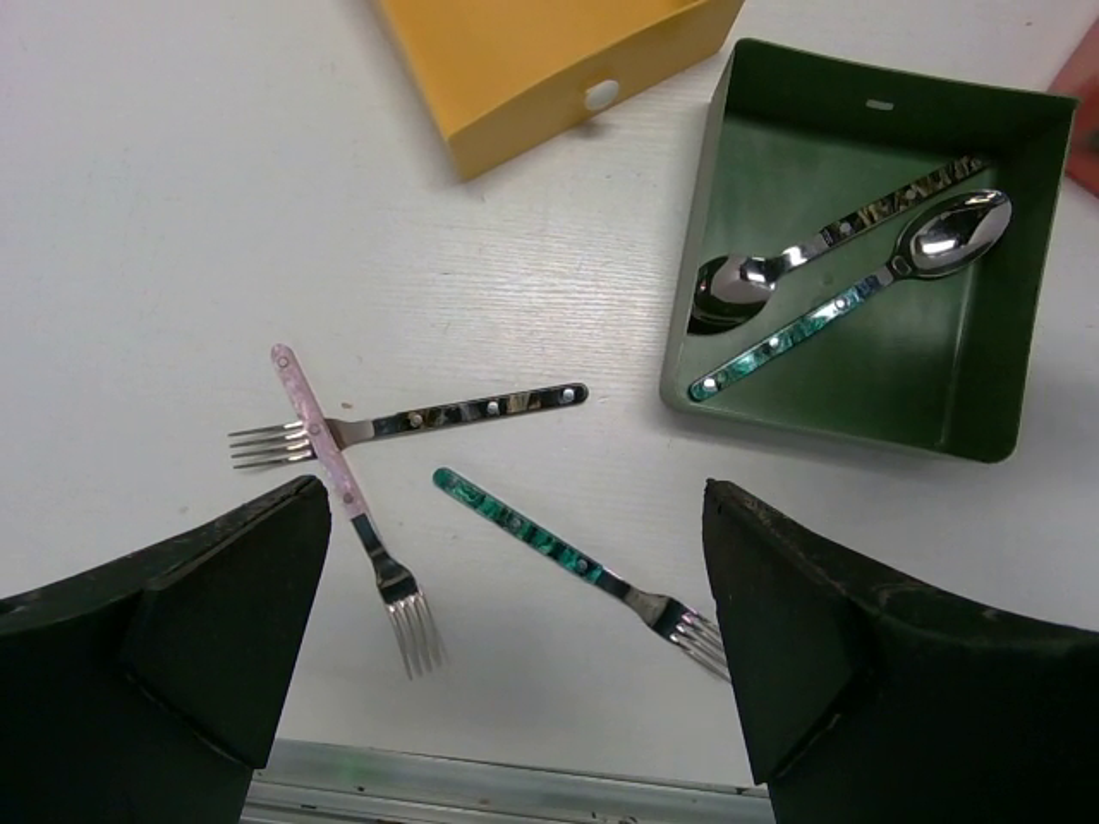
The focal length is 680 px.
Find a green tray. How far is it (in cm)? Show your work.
Pixel: (921, 369)
Opposite edges: (834, 433), (898, 72)
Apparent span = sqrt((898 - 834)^2 + (433 - 72)^2) = 367 px
Actual span: about 20.1 cm
Depth = focal length * actual span / apparent span = 680 * 20.1 / 367 = 37.2 cm
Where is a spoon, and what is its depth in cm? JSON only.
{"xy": [959, 227], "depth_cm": 38.4}
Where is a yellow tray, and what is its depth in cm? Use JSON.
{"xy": [509, 72], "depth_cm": 41.8}
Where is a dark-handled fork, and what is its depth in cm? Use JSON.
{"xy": [277, 445], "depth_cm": 41.5}
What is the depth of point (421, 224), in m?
0.419
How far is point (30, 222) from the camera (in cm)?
42.5
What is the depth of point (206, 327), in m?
0.420
